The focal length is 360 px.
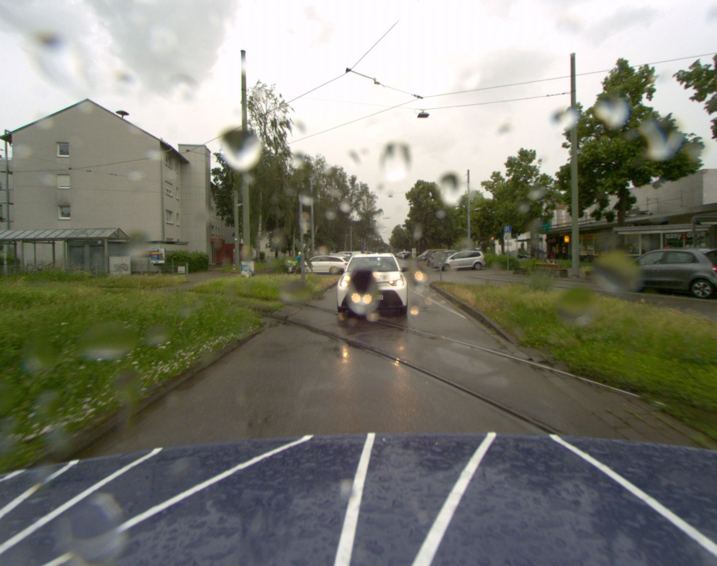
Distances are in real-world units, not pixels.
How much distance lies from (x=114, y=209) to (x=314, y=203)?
19344mm

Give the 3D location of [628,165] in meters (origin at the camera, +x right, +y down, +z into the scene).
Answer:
(14.69, -6.38, 18.30)

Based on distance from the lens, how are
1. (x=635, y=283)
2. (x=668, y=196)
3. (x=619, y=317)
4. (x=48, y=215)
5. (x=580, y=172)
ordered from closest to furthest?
(x=619, y=317)
(x=635, y=283)
(x=580, y=172)
(x=668, y=196)
(x=48, y=215)

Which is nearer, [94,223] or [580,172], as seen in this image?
[580,172]

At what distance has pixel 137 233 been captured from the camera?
3157cm

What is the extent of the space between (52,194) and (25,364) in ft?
114

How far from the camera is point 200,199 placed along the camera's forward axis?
37.7 m

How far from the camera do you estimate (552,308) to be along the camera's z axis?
22.9ft

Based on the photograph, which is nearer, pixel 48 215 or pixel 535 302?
pixel 535 302

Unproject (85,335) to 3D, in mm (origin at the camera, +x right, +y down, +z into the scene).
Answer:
(-3829, 725, 5245)

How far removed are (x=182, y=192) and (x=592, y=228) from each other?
41748mm

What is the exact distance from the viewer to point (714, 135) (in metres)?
14.3

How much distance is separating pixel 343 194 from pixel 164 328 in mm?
56276

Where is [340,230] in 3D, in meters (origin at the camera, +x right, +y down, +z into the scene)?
(-3.16, -9.34, 62.61)

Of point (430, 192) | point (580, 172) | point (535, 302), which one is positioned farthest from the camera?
point (430, 192)

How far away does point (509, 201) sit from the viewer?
130ft

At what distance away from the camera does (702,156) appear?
1770cm

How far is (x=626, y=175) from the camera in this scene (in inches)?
736

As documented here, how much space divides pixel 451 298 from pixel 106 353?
858cm

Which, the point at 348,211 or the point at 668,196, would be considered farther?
the point at 348,211

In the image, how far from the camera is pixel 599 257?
1298 inches

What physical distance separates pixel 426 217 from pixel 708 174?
37056 millimetres

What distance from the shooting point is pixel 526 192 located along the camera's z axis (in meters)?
31.3
